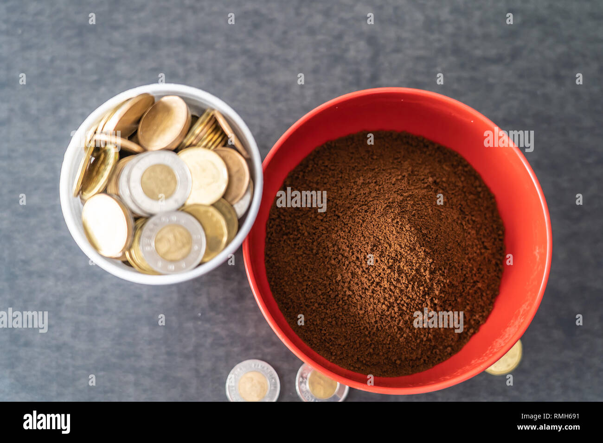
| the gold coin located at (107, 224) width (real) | 27 mm |
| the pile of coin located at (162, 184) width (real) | 75 mm |
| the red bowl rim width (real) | 128 mm |
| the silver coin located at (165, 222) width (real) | 27 mm |
